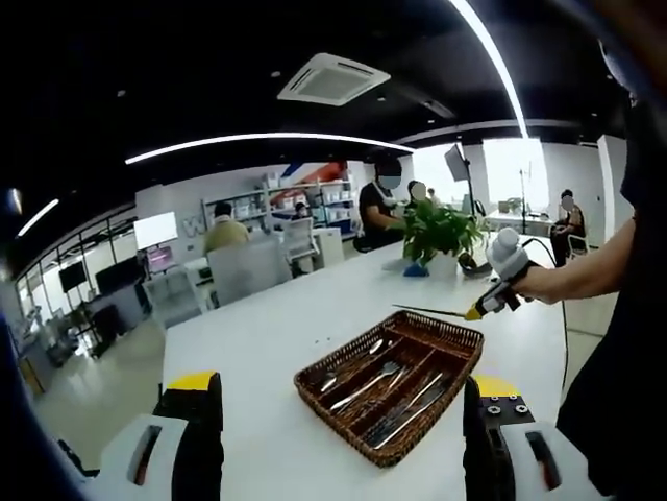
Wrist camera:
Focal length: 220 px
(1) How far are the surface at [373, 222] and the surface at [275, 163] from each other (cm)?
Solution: About 379.9 centimetres.
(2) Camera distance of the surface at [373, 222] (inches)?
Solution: About 67.2 inches.
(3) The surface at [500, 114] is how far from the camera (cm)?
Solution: About 272.5 centimetres.
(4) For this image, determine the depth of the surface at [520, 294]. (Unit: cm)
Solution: About 30.3 centimetres.
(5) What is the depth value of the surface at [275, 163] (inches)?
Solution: About 171.3 inches.
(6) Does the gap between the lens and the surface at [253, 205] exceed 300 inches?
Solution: No.
